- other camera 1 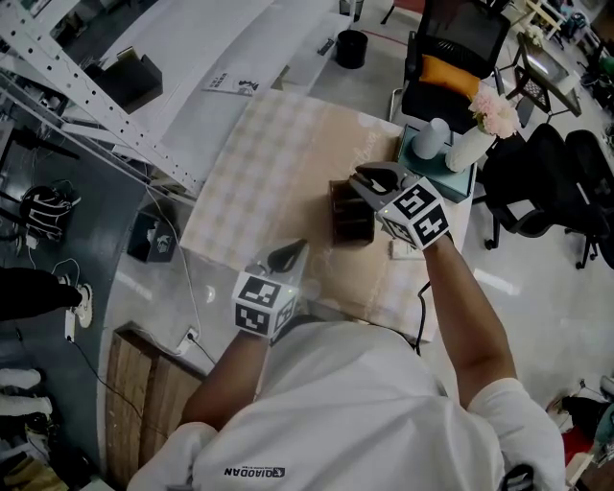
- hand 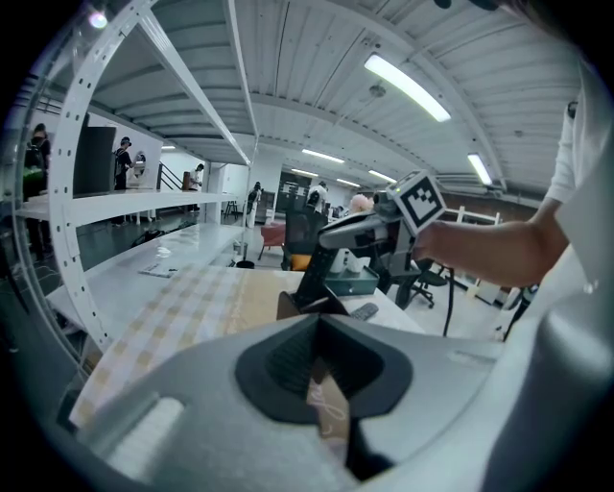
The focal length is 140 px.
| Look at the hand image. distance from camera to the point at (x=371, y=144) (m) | 2.98 |
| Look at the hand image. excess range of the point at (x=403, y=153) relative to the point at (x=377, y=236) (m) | 2.50 |
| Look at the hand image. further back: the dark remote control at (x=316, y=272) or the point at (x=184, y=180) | point at (x=184, y=180) |
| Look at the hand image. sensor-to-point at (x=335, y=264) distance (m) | 0.52 |
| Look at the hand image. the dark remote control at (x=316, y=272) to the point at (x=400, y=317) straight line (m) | 0.39 |
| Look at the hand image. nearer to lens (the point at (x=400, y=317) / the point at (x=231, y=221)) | point at (x=400, y=317) |
